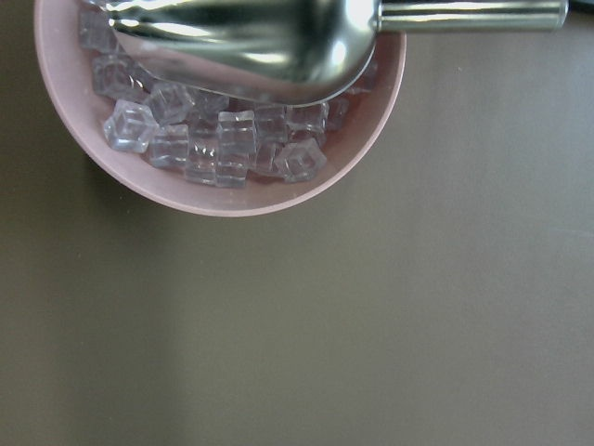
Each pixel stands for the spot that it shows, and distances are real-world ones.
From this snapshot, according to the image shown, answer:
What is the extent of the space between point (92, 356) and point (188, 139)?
19.0 cm

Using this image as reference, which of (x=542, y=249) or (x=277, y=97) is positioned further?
(x=542, y=249)

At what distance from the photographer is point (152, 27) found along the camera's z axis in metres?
0.240

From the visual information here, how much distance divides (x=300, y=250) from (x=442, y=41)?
0.690ft

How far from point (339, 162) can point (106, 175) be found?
17.8 centimetres

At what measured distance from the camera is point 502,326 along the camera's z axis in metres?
0.384

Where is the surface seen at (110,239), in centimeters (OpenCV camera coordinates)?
(-14.4, 1.4, 33.0)

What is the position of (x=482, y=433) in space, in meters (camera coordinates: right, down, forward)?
(0.167, 0.192, 0.389)

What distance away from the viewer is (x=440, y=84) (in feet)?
1.180

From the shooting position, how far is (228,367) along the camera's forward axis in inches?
13.83

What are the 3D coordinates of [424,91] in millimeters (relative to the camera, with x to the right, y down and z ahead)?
(105, -108, 358)

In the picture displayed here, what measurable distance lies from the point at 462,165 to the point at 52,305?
34.9 cm

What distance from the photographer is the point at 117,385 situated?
33.9 centimetres

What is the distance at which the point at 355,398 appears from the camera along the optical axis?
1.211 feet

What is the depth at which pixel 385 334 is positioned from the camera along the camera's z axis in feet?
1.210

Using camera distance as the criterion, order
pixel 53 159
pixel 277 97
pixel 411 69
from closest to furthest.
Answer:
pixel 277 97 < pixel 53 159 < pixel 411 69

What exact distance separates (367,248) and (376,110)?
0.418 ft

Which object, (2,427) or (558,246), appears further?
(558,246)

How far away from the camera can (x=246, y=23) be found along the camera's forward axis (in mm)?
234

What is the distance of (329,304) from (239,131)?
164 mm

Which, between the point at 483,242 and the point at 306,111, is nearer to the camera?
the point at 306,111

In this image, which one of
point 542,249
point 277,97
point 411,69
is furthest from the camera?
point 542,249

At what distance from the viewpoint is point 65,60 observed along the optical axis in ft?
0.786
